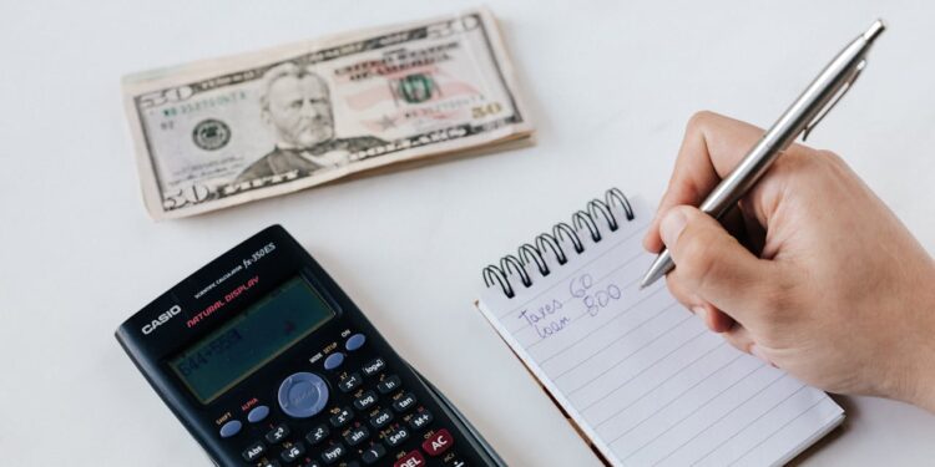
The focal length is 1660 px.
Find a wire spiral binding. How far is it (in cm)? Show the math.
Pixel: (556, 242)
Edge pixels: (486, 285), (627, 199)
Span in the image = √((627 − 486)² + (285 − 199)²) = 165 px
True span ≈ 6.5 cm
Depth = focal length × true span / span in the image = 1660 × 6.5 / 165 = 65.4 cm
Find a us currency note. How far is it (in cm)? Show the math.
Pixel: (321, 110)
Edge pixels: (137, 147), (511, 72)
Span in the image = √((511 − 137)² + (147 − 72)²) = 381 px
True span ≈ 16.3 cm
Depth = focal length × true span / span in the image = 1660 × 16.3 / 381 = 71.0 cm
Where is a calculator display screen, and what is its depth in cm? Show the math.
Pixel: (251, 339)
Edge pixels: (185, 382), (319, 295)
Span in the image = √((319 − 185)² + (382 − 295)²) = 160 px
True span ≈ 6.1 cm
Depth = focal length × true span / span in the image = 1660 × 6.1 / 160 = 63.3 cm
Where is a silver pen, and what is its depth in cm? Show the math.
Pixel: (782, 135)
Edge pixels: (640, 287), (884, 25)
Span in the image = √((884 − 640)² + (287 − 25)²) = 358 px
True span ≈ 12.6 cm
Depth = focal length × true span / span in the image = 1660 × 12.6 / 358 = 58.4 cm
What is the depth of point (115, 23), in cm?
74.9
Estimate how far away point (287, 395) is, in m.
0.611
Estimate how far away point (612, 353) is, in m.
0.625
